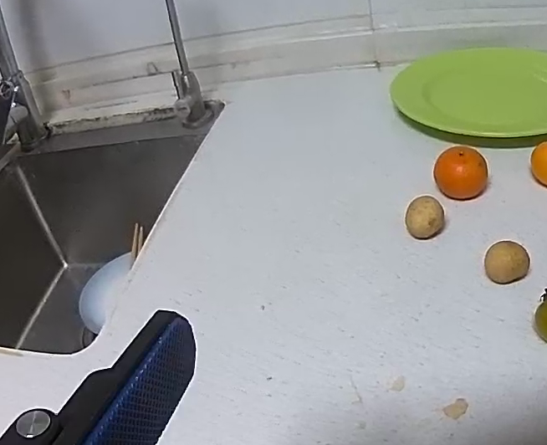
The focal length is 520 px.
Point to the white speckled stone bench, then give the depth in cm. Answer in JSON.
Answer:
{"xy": [287, 272], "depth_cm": 34.1}

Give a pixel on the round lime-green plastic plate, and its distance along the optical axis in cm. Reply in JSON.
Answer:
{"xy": [498, 94], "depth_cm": 47.6}

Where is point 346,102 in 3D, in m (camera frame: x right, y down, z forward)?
(0.077, -0.128, 0.536)

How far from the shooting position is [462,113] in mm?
457

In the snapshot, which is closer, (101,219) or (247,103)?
(247,103)

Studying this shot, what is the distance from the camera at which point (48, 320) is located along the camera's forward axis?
0.666 metres

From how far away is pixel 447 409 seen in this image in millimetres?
233

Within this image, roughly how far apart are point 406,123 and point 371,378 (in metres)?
0.287

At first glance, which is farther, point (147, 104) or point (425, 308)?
point (147, 104)

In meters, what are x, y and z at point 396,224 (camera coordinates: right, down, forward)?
(0.086, 0.002, 0.356)

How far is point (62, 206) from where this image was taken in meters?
0.693

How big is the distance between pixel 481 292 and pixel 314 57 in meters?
0.422

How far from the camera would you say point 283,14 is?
605 millimetres

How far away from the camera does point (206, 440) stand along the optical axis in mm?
251

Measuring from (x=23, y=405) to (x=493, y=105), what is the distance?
1.552 ft

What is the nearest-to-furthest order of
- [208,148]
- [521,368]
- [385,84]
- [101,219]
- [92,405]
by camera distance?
[92,405] < [521,368] < [208,148] < [385,84] < [101,219]

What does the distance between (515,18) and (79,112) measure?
1.991 feet

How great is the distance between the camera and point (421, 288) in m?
0.301

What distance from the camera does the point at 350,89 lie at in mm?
561
